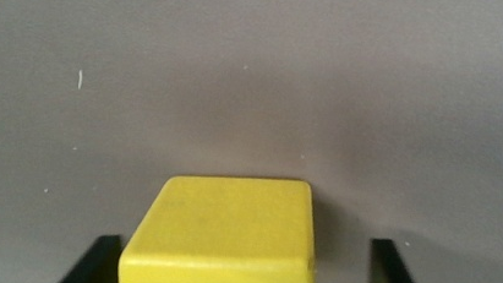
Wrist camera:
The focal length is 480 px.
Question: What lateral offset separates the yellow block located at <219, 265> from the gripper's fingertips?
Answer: 5mm to the left

